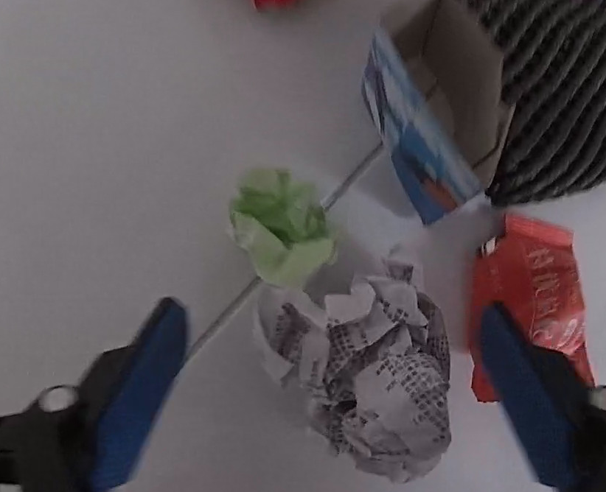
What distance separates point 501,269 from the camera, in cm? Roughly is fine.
The depth is 15 centimetres.

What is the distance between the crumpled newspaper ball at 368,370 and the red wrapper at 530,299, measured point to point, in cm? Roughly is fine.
Roughly 7 centimetres in a straight line.

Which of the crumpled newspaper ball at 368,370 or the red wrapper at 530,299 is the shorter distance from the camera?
The crumpled newspaper ball is closest.

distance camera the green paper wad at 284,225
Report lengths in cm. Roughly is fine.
Depth: 14 centimetres.

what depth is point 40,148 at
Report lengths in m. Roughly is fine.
It's 0.15 metres away.

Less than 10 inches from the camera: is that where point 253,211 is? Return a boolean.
true

